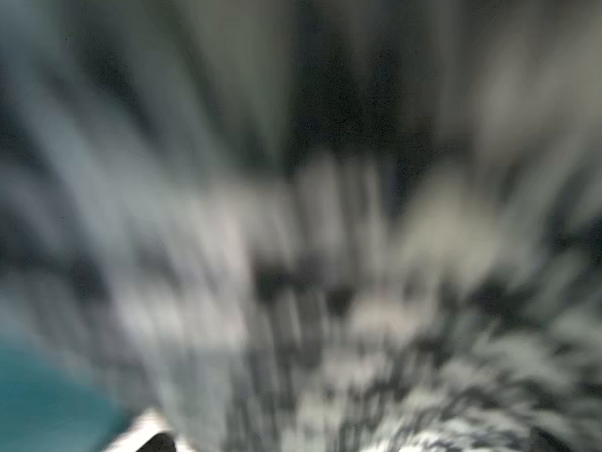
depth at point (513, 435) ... 4.9 in
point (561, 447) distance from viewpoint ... 2.6 in
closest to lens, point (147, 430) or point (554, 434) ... Point (554, 434)
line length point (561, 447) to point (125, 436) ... 7.8 in
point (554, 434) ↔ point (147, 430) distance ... 7.6 in
